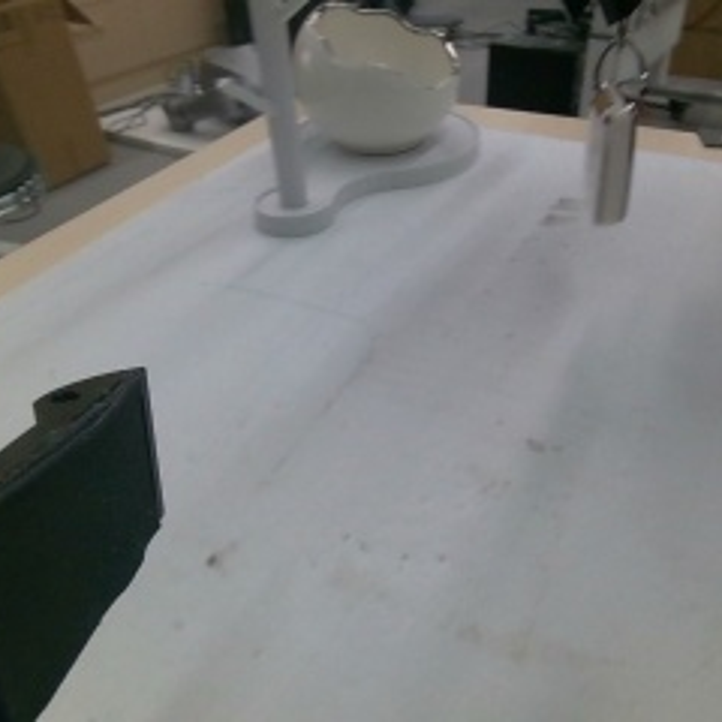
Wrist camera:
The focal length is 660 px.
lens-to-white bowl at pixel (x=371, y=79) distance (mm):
474
